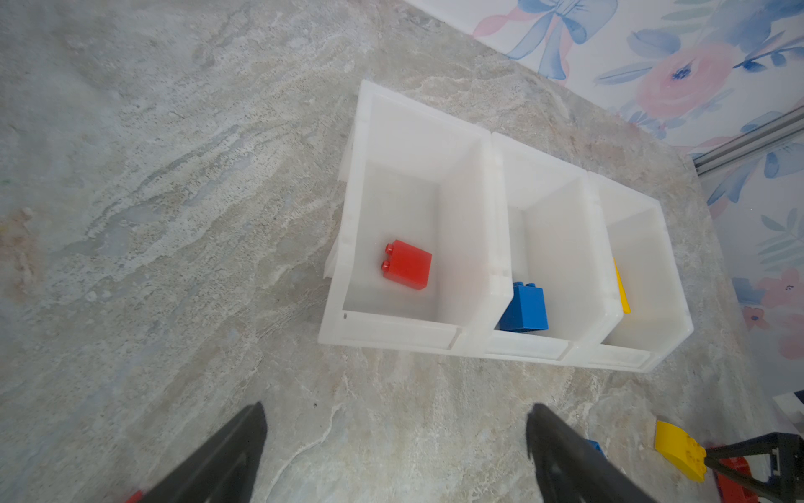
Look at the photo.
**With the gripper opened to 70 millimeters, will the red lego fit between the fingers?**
yes

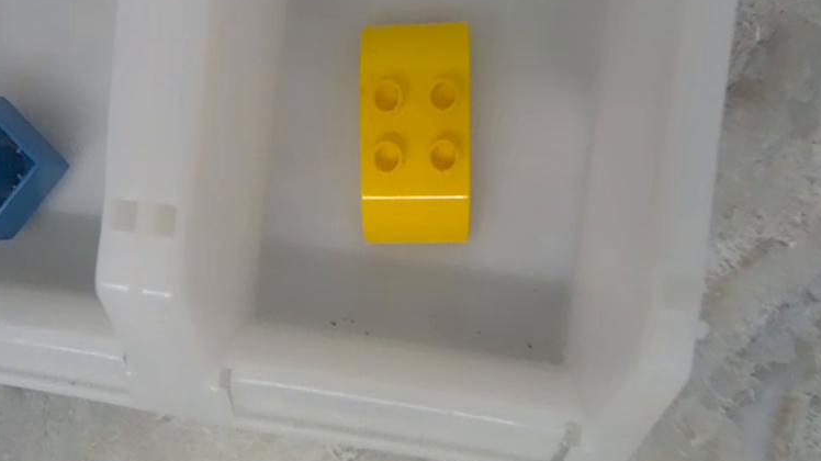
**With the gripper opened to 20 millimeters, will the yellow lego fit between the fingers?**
no

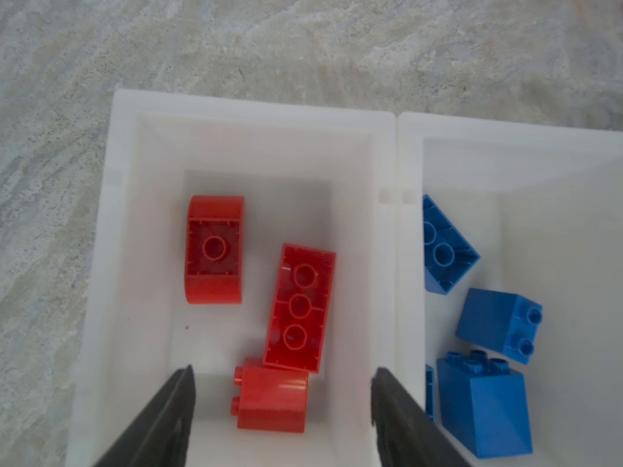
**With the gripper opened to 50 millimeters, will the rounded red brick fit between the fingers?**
yes

